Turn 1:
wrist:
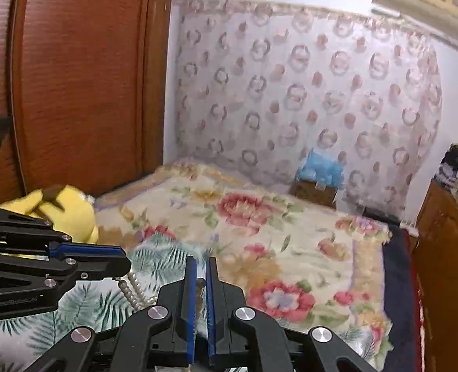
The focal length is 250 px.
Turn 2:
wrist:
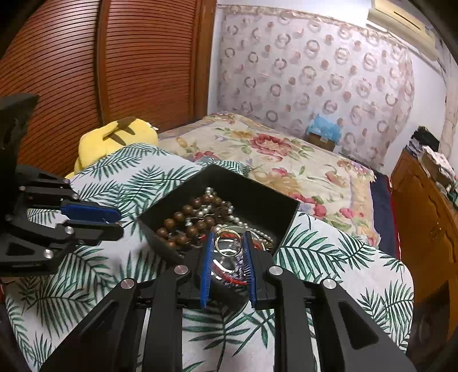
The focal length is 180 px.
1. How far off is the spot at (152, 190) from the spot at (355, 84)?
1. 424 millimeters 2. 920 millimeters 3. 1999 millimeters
3
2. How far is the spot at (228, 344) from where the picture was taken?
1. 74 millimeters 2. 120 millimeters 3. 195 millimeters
2
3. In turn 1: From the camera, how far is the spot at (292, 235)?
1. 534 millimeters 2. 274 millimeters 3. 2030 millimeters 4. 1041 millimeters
4
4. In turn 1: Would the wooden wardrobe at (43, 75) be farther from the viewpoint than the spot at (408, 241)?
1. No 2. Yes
1
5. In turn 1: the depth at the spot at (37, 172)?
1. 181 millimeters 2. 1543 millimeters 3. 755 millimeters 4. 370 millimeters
3
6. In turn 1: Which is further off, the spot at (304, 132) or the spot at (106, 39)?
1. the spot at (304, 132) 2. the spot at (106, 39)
1
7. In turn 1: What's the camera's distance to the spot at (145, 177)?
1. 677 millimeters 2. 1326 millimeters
2
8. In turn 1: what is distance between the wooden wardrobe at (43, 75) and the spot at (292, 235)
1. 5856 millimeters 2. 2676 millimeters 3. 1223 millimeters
3
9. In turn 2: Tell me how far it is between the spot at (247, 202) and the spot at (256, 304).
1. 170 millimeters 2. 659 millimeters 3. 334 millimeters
1
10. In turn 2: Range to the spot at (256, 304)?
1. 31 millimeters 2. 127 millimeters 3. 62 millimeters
3
